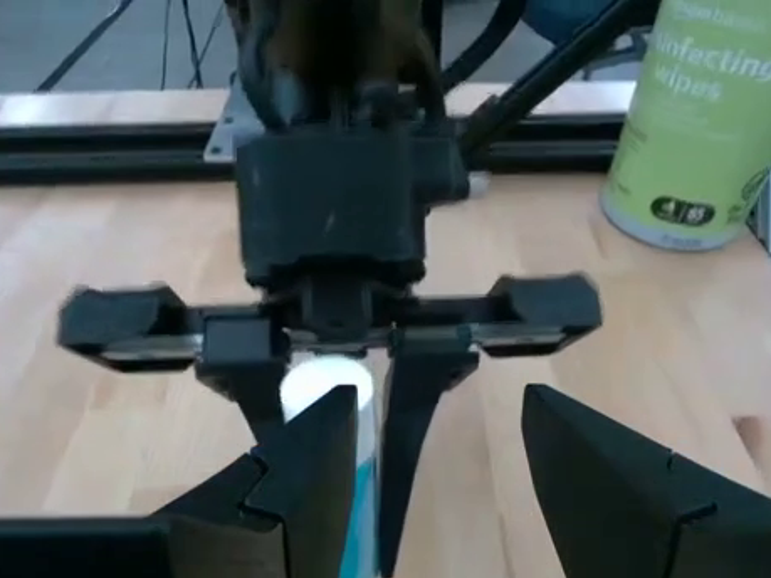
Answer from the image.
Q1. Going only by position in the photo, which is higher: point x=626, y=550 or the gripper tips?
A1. The gripper tips are higher in the photo.

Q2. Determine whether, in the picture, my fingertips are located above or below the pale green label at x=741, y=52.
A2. The fingertips appear below the pale green label at x=741, y=52 in the picture.

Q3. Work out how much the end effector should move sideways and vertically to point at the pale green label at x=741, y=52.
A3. 19 cm to the right and 9 cm up in the tool frame.

